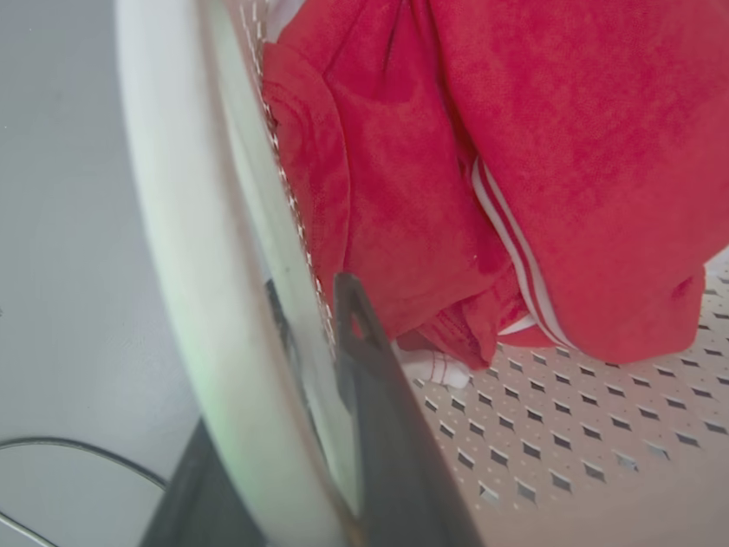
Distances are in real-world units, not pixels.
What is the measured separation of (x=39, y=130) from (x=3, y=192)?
78mm

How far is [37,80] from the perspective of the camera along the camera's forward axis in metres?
0.39

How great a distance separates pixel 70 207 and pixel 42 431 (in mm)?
259

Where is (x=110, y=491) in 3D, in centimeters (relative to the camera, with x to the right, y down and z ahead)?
(-29.4, 25.3, 46.3)

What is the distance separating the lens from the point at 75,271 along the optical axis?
16.81 inches

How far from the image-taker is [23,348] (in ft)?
1.41

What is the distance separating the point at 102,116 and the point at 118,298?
0.631 feet

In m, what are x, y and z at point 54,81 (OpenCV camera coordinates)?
(-0.317, -0.198, 0.391)

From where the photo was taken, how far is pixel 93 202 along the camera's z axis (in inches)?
16.44

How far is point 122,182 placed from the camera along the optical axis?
417 millimetres

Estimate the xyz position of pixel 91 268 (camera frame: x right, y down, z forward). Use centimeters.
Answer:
(-29.5, -0.5, 42.8)

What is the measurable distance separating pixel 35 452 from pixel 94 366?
13.1cm

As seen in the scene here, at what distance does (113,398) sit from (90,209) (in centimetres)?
21.2

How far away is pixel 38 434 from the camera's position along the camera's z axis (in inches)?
17.58

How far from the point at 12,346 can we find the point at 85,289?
0.11 meters

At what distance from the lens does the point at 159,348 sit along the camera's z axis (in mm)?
440

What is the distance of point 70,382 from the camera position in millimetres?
442

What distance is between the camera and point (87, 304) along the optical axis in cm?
43.1
